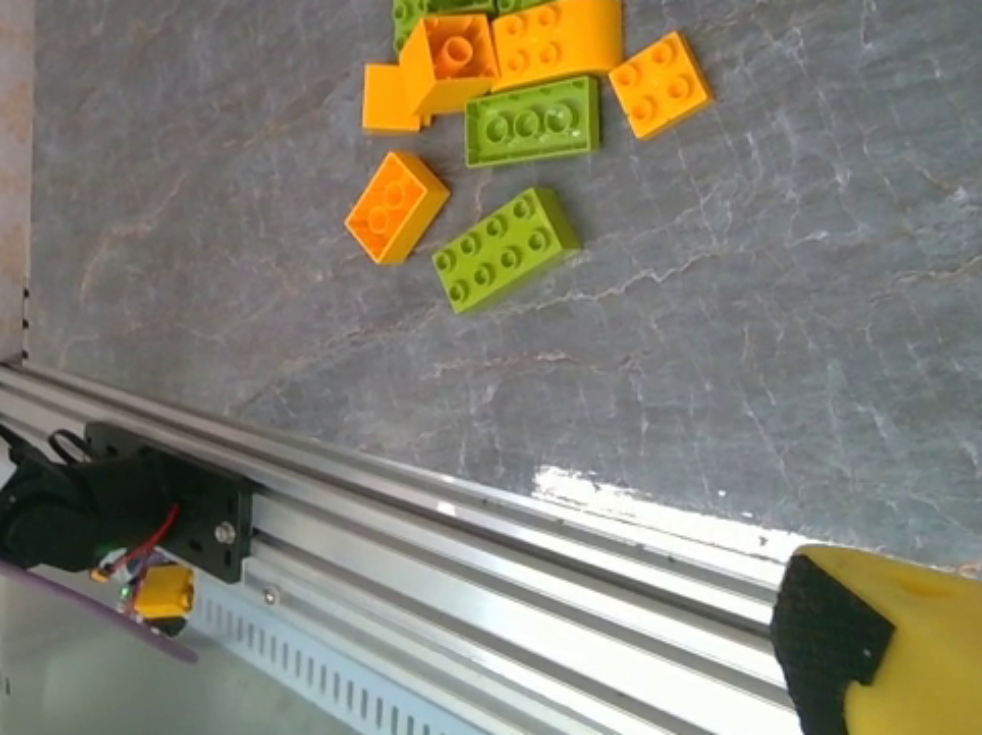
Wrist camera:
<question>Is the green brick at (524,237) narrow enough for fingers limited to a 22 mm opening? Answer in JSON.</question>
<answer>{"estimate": false}</answer>
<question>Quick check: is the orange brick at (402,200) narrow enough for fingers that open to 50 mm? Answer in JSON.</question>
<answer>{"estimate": true}</answer>
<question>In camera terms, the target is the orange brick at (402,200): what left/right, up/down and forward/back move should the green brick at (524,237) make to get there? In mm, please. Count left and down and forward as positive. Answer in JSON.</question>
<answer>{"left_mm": 52, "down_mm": -20, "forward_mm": 42}</answer>
